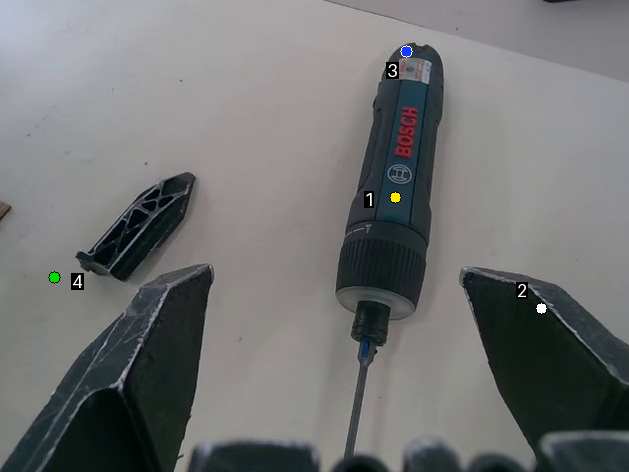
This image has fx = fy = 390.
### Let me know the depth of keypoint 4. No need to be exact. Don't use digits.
twenty centimetres

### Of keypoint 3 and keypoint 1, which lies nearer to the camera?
keypoint 1

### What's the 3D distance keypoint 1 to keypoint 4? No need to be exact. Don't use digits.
eighteen centimetres

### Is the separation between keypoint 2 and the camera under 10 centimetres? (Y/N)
Y

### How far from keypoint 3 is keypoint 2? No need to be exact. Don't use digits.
twenty centimetres

